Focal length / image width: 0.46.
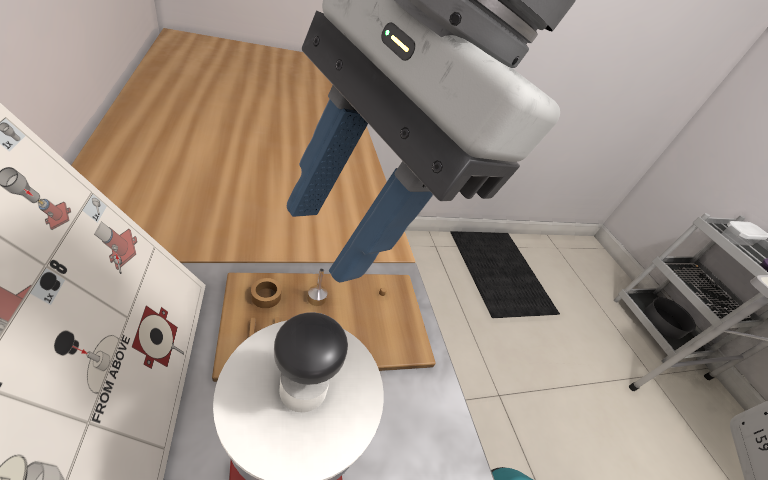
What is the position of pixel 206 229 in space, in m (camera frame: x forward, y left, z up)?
(0.592, 0.286, 0.017)

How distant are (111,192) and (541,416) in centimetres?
154.7

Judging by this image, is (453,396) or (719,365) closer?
(453,396)

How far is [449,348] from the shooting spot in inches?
61.37

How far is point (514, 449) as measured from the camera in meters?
1.311

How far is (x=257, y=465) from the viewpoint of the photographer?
0.658ft

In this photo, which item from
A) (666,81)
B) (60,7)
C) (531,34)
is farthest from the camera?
(666,81)

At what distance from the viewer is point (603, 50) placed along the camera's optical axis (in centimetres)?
156.0

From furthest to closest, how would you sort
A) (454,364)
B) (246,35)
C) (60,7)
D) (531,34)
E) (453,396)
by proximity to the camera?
(454,364) → (246,35) → (60,7) → (453,396) → (531,34)

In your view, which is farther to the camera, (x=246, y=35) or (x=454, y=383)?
(x=246, y=35)

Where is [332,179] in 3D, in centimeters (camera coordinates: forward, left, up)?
(22.0, 3.1, 3.6)

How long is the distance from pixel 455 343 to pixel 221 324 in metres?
1.277

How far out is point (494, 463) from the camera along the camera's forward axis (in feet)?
4.136

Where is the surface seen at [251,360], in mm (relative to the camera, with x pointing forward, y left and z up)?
(242, 87, -79)

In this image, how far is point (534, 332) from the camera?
1.735 m

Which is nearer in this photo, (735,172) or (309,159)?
(309,159)

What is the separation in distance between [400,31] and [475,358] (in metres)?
1.574

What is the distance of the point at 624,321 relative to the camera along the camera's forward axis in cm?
193.5

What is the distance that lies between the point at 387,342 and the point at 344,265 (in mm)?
333

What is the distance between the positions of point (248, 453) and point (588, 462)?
1.564 metres

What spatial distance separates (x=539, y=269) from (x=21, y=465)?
2.157 meters

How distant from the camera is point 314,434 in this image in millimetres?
218

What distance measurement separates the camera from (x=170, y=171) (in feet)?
2.210
